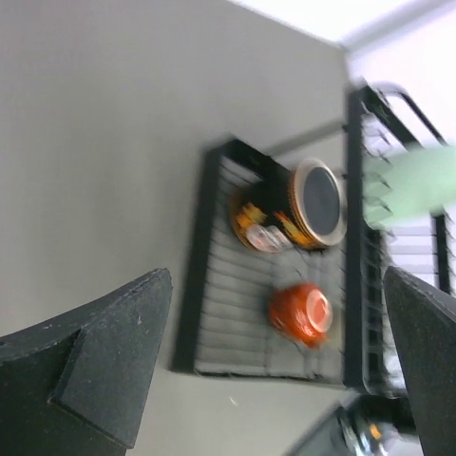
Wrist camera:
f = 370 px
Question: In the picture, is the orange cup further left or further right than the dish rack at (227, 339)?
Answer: right

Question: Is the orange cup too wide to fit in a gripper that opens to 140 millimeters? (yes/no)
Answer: no

